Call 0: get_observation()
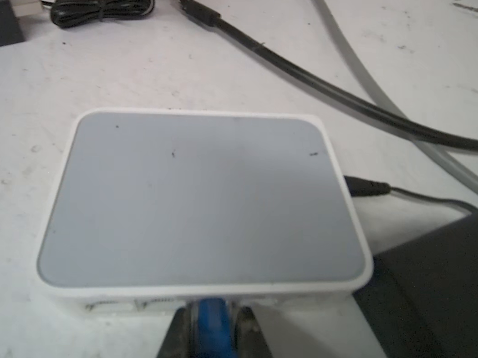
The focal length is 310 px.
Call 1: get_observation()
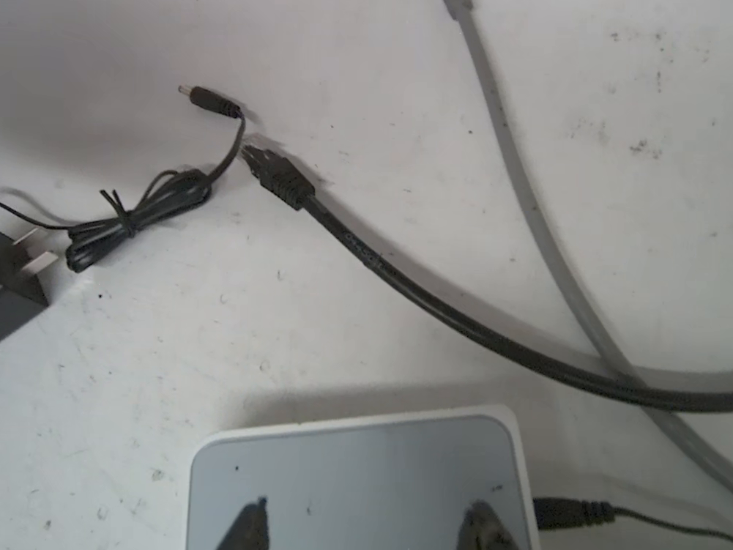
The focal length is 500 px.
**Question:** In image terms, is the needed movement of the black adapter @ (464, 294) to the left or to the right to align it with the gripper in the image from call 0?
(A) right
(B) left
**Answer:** B

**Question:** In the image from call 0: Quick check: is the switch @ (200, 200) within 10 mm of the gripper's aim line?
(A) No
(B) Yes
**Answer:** A

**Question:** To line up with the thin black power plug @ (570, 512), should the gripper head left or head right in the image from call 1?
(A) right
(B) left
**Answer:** A

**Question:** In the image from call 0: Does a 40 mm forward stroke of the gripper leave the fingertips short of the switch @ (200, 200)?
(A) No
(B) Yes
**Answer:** A

